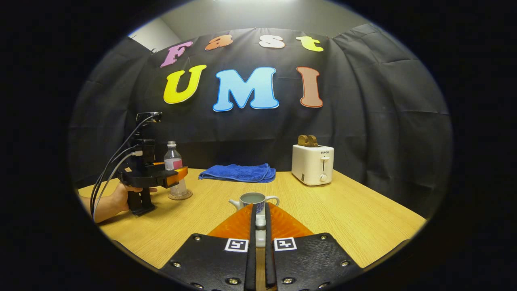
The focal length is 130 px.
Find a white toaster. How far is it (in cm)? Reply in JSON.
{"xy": [313, 159], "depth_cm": 43.3}
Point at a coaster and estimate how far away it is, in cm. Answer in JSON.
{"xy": [187, 195], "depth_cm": 35.4}
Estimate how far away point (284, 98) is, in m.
0.638
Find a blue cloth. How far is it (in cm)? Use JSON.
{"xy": [259, 174], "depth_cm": 55.8}
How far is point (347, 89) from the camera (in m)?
0.578
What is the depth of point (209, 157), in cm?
69.1
